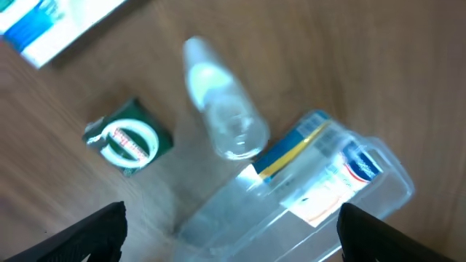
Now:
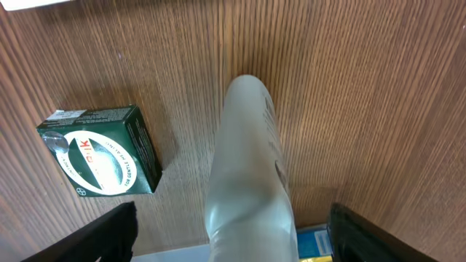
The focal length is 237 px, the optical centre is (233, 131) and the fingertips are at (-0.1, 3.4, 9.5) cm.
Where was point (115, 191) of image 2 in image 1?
[148, 159]
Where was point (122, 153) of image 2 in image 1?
[141, 127]
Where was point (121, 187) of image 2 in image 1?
[150, 153]
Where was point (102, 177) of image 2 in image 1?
[137, 151]
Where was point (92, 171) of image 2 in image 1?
[129, 149]
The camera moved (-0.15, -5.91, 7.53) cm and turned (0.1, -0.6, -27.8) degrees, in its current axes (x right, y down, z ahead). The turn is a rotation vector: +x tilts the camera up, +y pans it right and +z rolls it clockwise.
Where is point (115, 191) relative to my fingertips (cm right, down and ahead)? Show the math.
Match in image 1: (148, 159)
Lens distortion: small
With the camera's turn undone = (148, 159) rotated by (-0.1, 0.6, 27.8) degrees = (147, 117)
Shift in y = 117 - 191 = -74 px
Pixels from centre = 117 - 131 = -14 px
Depth = (focal length * move down - pixels from centre * move ahead) / shift = (237 * (-5.91) - (-14) * 7.53) / (-74) = (-1400.67 - (-105.42)) / (-74) = -1295.25 / (-74) = 17.5 cm
Right of the camera = (x - centre x) * depth / focal length = (115 - 233) * 17.5 / 237 = -8.7 cm
Down from the camera = (y - centre y) * depth / focal length = (191 - 131) * 17.5 / 237 = 4.4 cm
From the fingertips = (right, down, depth) - fingertips = (-8.7, 4.4, 17.5) - (-0.1, 3.4, 9.5) = (-8.6, 1.0, 8.0) cm
Is that point where the fingertips would close? no
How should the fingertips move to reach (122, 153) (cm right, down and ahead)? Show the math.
Match in image 1: (141, 127)
Lens distortion: small
With the camera's turn undone = (141, 127) rotated by (-0.1, 0.6, 27.8) degrees = (156, 86)
Shift in y = 86 - 153 = -67 px
Pixels from centre = 86 - 131 = -45 px
Depth = (focal length * move down - pixels from centre * move ahead) / shift = (237 * (-5.91) - (-45) * 7.53) / (-67) = (-1400.67 - (-338.85)) / (-67) = -1061.82 / (-67) = 15.8 cm
Right of the camera = (x - centre x) * depth / focal length = (122 - 233) * 15.8 / 237 = -7.4 cm
Down from the camera = (y - centre y) * depth / focal length = (153 - 131) * 15.8 / 237 = 1.5 cm
From the fingertips = (right, down, depth) - fingertips = (-7.4, 1.5, 15.8) - (-0.1, 3.4, 9.5) = (-7.3, -1.9, 6.3) cm
Is that point where the fingertips would close? no
